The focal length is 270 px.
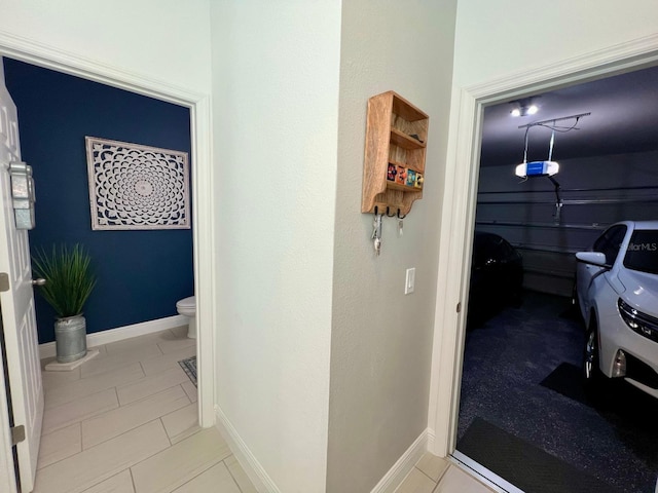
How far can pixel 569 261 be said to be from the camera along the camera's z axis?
15.4 feet

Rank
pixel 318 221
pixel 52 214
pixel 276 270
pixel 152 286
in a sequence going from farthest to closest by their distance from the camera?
pixel 152 286, pixel 52 214, pixel 276 270, pixel 318 221

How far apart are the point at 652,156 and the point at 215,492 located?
643cm

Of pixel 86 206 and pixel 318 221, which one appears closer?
pixel 318 221

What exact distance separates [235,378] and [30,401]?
3.48 feet

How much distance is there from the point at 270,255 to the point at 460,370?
1.28 m

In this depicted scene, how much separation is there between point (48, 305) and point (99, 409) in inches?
49.7

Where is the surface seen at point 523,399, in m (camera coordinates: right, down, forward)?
(1.50, 1.17, 2.06)

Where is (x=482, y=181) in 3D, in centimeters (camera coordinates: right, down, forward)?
(333, -141, 579)

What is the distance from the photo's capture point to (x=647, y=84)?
2.05 metres

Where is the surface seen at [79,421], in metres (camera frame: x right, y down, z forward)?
(-1.60, 1.12, 1.72)

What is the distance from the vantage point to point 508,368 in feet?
8.12

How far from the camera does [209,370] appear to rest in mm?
1704

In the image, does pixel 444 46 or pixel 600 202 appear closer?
pixel 444 46

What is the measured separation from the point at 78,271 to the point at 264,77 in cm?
243

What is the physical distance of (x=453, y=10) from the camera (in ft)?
4.29

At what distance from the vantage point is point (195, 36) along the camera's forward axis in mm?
1448

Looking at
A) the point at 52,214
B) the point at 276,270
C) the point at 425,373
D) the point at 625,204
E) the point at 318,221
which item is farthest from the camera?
the point at 625,204

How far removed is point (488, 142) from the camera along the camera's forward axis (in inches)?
148

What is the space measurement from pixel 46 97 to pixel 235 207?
7.76 ft

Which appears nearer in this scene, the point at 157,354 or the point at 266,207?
the point at 266,207

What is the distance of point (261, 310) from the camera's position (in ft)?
4.04

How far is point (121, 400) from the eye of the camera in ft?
6.33
